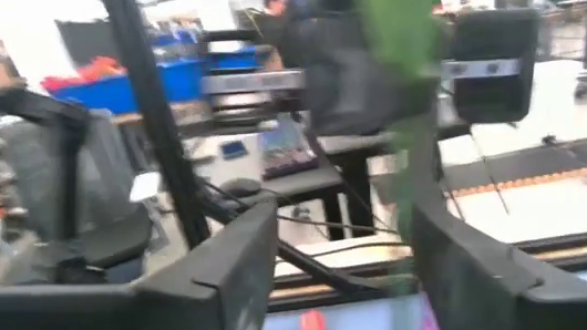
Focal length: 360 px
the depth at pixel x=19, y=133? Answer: The camera is 63.2 in from pixel x=19, y=133.
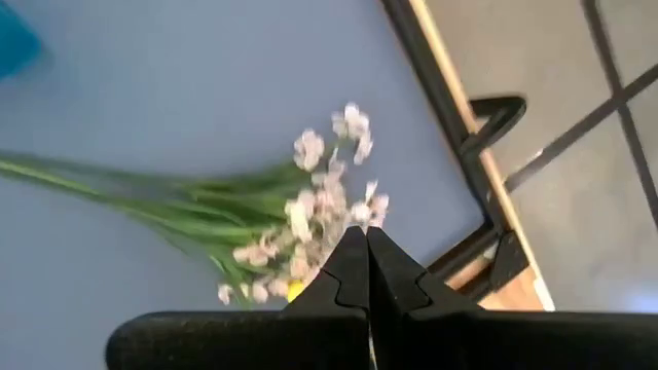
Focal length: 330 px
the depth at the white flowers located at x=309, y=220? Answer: The camera is 12.7 in from the white flowers located at x=309, y=220.
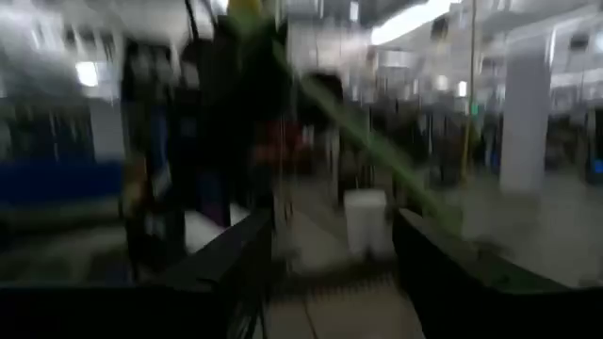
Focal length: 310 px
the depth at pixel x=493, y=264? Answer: The camera is 2.6 in from pixel x=493, y=264.
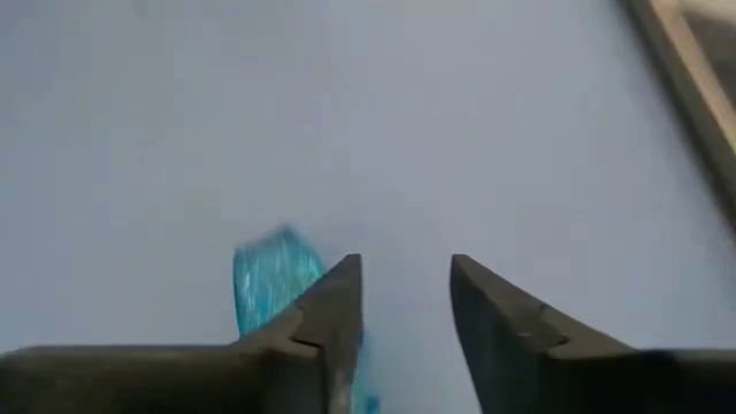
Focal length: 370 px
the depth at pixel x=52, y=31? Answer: The camera is 15.2 in from pixel x=52, y=31.
